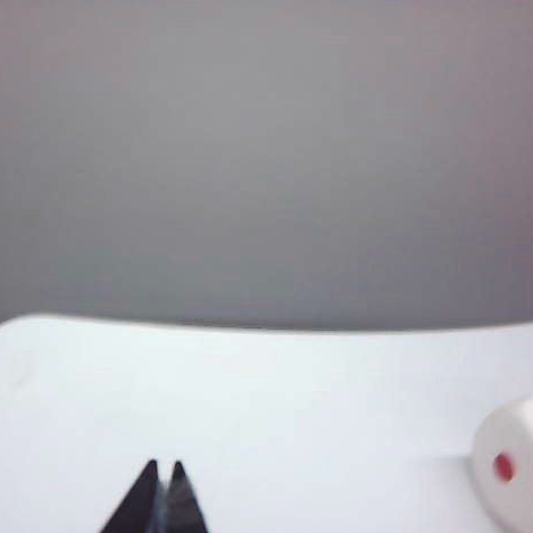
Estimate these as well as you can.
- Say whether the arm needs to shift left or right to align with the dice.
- Right
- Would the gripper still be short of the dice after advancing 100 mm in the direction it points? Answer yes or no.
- Yes
